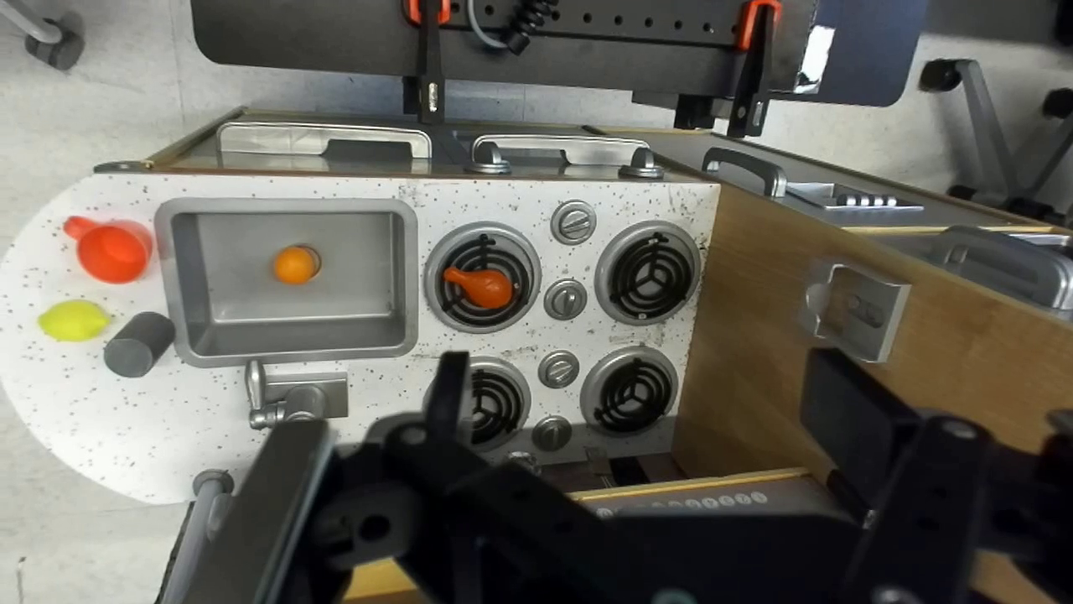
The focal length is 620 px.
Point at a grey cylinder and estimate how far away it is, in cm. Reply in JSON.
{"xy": [143, 338], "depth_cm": 57.4}
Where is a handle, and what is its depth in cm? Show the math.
Pixel: (244, 137)
Edges: (216, 135), (431, 143)
Size in pixels = sqrt((431 - 216)^2 + (143 - 135)^2) = 215 px
True size: about 24.2 cm
Distance = focal length * true size / size in pixels = 620 * 24.2 / 215 = 69.8 cm
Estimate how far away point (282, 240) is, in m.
0.67
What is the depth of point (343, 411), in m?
0.68
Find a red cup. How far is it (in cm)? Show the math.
Pixel: (113, 248)
Edges: (104, 281), (108, 221)
Size in pixels = sqrt((108 - 104)^2 + (281 - 221)^2) = 60 px
True size: about 5.6 cm
Distance = focal length * true size / size in pixels = 620 * 5.6 / 60 = 57.9 cm
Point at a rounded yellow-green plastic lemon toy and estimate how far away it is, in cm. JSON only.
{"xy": [72, 321], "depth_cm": 59.7}
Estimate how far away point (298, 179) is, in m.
0.61
